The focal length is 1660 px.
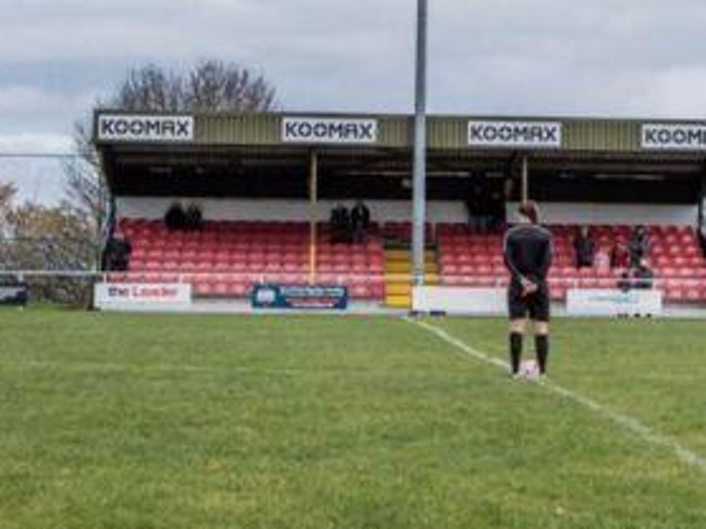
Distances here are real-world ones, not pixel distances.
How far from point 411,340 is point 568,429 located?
14.2 m

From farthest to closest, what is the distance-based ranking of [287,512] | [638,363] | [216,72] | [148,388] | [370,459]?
1. [216,72]
2. [638,363]
3. [148,388]
4. [370,459]
5. [287,512]

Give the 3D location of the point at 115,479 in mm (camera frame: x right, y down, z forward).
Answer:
(-1323, 1200, 9352)

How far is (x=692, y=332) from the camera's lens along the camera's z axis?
102 ft

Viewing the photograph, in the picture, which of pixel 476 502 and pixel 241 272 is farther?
pixel 241 272

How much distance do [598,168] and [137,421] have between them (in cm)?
3961

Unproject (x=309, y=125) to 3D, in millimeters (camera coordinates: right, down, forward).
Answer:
(-1185, -3862, 46269)

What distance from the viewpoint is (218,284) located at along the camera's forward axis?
4678cm

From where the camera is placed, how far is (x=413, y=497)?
28.4 ft

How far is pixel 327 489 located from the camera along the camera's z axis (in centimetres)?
896

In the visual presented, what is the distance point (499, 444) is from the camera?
10986mm

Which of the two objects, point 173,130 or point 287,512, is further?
point 173,130

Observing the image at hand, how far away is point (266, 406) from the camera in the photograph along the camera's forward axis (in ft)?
45.0

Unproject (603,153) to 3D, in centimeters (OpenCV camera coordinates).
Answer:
(716, -319, 4709)

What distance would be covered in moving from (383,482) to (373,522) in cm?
131

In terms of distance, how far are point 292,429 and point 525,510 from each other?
3907 millimetres

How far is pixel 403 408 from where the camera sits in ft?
44.0

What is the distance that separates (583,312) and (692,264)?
295 inches

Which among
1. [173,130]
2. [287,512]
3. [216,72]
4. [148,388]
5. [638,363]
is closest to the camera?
[287,512]

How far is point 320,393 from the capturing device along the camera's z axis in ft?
49.1

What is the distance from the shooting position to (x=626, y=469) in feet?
32.0

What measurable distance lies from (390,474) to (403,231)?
41.9 meters

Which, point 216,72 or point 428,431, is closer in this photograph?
point 428,431
